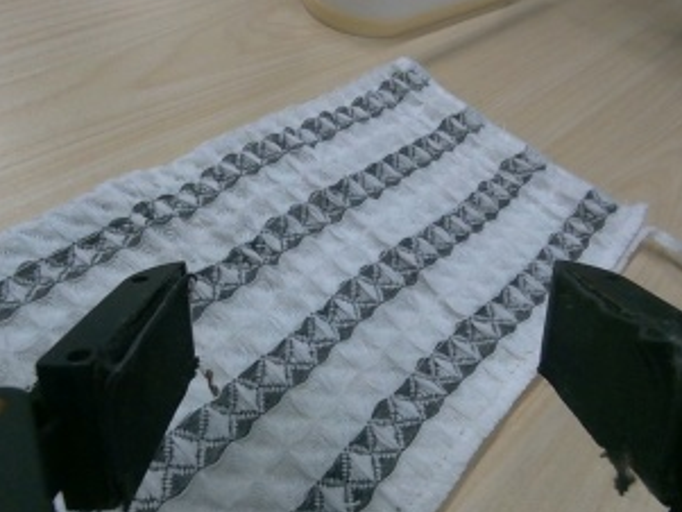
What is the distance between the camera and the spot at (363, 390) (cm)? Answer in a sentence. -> The photo places the spot at (363, 390) at a depth of 14.3 cm.
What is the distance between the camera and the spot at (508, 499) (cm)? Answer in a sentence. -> The photo places the spot at (508, 499) at a depth of 13.3 cm.
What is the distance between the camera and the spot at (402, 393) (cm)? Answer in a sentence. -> The photo places the spot at (402, 393) at a depth of 14.4 cm.
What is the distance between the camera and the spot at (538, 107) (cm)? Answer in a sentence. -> The photo places the spot at (538, 107) at a depth of 26.0 cm.
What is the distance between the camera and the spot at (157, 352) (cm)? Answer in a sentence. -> The photo places the spot at (157, 352) at a depth of 8.1 cm.
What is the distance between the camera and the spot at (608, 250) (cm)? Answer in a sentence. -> The photo places the spot at (608, 250) at a depth of 19.5 cm.
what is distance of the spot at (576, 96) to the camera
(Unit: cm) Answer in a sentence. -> From where the picture was taken, the spot at (576, 96) is about 27.5 cm away.
